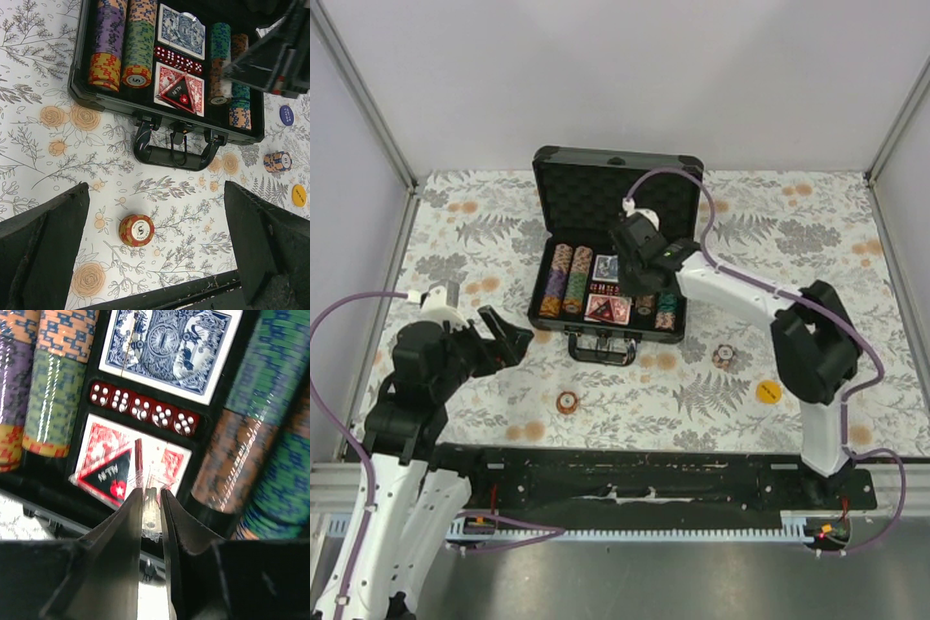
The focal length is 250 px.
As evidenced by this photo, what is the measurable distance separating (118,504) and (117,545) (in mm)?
143

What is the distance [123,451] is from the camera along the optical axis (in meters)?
0.206

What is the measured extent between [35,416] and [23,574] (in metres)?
0.189

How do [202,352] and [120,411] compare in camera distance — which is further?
[120,411]

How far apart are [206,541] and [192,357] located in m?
0.144

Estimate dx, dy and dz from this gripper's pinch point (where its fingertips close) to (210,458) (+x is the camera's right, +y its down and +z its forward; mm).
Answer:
(42, -22, 31)

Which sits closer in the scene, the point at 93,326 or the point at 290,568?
the point at 290,568

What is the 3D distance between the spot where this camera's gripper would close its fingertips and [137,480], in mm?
59

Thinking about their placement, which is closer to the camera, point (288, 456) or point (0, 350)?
point (288, 456)

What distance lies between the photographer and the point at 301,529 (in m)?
0.177

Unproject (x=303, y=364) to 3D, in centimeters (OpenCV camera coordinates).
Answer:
(9.1, -6.1, 15.3)

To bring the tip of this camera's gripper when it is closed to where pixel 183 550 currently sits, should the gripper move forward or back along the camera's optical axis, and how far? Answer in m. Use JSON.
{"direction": "back", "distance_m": 0.089}

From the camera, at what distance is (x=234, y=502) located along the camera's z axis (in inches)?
7.11

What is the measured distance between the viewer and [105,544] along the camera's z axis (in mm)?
68

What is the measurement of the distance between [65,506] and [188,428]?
0.403 ft

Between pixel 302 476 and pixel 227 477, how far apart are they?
0.047 metres

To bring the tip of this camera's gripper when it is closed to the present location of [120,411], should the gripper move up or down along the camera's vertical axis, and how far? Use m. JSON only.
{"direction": "up", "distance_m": 0.061}

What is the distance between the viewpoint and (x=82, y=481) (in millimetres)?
218

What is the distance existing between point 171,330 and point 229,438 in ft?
0.282

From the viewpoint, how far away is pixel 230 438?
169mm

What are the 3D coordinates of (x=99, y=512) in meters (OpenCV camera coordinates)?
(-0.046, 0.040, 0.212)

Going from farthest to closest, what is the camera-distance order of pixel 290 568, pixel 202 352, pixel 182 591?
pixel 202 352
pixel 182 591
pixel 290 568

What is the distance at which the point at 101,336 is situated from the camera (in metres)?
0.191

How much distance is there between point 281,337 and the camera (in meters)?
0.148

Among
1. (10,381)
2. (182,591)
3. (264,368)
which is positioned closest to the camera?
(182,591)

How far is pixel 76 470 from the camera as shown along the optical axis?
224mm

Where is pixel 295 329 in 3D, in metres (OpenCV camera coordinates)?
(0.081, -0.078, 0.145)
